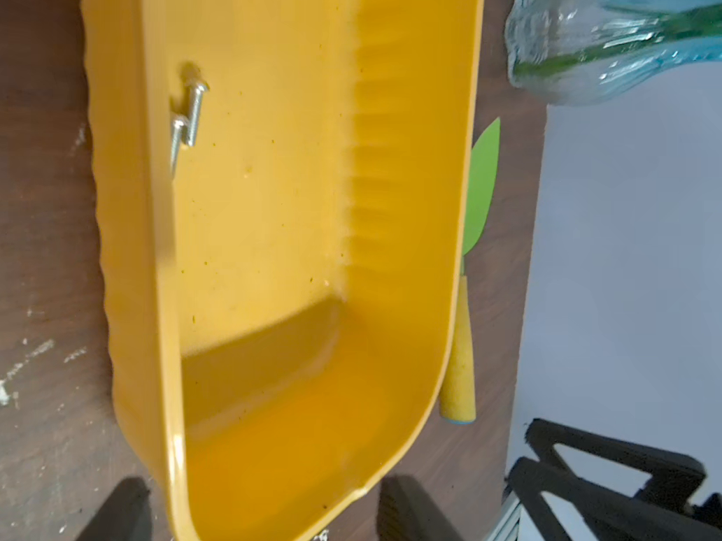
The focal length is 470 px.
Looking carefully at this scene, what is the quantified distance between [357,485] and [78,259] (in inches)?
5.45

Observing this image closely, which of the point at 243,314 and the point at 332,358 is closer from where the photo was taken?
the point at 243,314

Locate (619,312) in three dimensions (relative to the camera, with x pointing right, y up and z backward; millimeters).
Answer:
(256, -37, -561)

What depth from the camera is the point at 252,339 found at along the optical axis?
223 millimetres

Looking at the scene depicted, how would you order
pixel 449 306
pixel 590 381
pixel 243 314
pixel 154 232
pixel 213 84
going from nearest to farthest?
1. pixel 154 232
2. pixel 213 84
3. pixel 243 314
4. pixel 449 306
5. pixel 590 381

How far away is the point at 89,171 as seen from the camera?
0.148 m

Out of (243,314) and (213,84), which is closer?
(213,84)

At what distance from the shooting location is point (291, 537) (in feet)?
0.571

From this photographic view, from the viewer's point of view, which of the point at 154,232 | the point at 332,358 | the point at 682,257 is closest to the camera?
the point at 154,232

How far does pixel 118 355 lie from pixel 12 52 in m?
0.098

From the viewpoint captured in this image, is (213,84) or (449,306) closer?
(213,84)

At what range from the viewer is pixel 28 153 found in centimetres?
13.0

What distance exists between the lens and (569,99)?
0.413 m

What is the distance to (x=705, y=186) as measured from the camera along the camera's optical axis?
1.655 feet

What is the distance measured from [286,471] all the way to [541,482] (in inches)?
4.46

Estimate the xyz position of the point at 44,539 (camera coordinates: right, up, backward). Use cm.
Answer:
(-11.8, -9.4, -16.1)

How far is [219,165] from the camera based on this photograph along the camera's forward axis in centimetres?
18.8

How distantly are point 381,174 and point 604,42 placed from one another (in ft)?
0.748

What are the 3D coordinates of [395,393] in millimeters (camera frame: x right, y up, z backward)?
(14, -57, -248)

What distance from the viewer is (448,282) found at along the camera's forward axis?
0.784ft

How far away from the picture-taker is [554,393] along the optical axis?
617 millimetres

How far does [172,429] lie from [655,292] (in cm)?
53.6

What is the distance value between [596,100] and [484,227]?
12.2 cm
